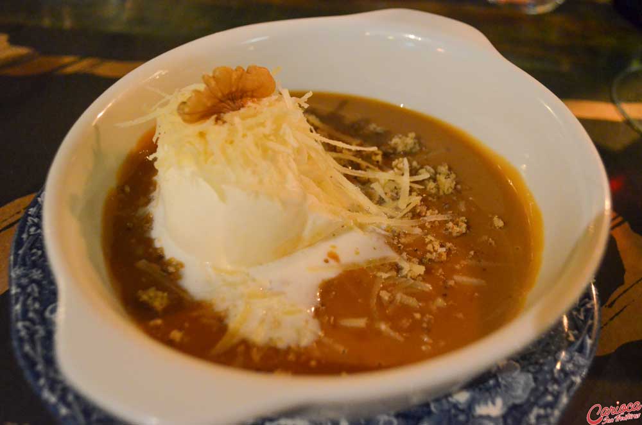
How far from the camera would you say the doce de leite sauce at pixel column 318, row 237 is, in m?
~0.216 meters
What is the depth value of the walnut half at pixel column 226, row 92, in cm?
~20.3 centimeters
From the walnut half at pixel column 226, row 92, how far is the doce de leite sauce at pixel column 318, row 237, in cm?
~4.8 centimeters
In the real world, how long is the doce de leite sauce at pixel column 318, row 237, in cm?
~12.0 centimeters
